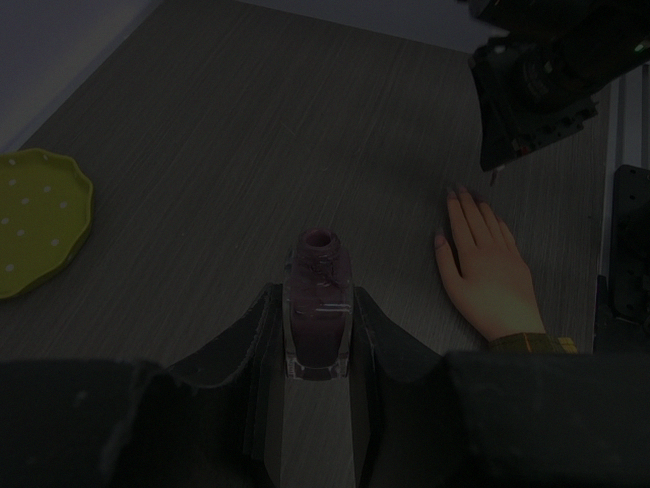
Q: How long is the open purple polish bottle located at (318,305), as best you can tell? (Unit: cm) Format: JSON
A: {"answer_cm": 4.7}
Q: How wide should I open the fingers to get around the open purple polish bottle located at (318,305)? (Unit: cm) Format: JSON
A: {"answer_cm": 1.9}
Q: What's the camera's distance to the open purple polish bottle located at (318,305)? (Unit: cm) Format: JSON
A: {"answer_cm": 10.8}
